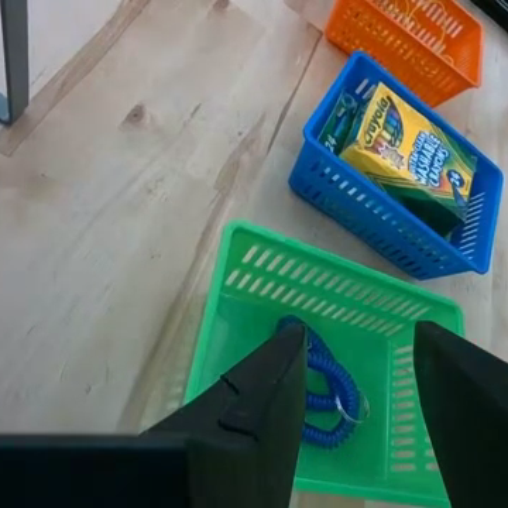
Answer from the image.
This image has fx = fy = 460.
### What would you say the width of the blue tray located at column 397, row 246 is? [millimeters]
Just about 149 mm.

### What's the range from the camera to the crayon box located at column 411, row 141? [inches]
Roughly 12.5 in from the viewpoint.

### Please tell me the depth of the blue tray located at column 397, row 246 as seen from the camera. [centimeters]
That's 31.2 cm.

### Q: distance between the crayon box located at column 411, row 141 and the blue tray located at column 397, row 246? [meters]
Straight line: 0.074 m.

